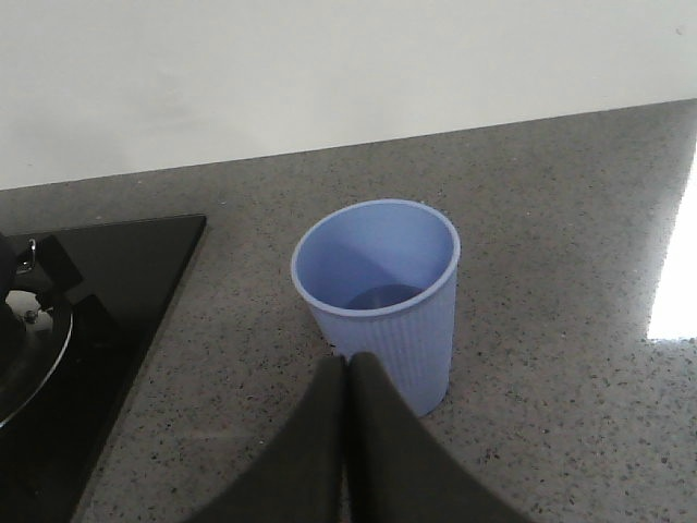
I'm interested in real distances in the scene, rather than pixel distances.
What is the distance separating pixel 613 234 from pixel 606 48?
0.19 meters

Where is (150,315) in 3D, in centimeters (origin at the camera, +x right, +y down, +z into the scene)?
(-15.3, 4.9, 40.5)

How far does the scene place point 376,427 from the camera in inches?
3.09

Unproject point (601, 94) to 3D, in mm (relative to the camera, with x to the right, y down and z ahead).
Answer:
(232, -145, 500)

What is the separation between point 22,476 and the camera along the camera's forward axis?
319mm

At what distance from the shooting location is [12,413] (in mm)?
349

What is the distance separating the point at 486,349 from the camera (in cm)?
33.2

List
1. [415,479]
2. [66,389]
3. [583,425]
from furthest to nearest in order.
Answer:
[66,389] > [583,425] > [415,479]

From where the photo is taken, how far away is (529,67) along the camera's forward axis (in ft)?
1.60

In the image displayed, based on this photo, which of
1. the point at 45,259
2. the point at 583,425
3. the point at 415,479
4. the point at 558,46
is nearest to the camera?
the point at 415,479

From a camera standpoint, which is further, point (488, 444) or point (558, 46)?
point (558, 46)

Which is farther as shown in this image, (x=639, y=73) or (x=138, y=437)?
(x=639, y=73)

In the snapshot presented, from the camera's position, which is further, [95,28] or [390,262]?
[95,28]

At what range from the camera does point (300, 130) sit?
0.55 m

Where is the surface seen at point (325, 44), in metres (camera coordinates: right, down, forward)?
(-0.025, -0.189, 0.491)

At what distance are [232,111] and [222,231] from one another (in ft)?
0.45

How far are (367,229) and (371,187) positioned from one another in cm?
19.8

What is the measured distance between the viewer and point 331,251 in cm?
29.2

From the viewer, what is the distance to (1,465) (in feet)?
1.07

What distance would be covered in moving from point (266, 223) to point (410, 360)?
25.9 centimetres

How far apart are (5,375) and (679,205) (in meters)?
0.50

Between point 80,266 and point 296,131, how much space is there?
242 mm

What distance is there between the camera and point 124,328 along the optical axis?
1.315ft
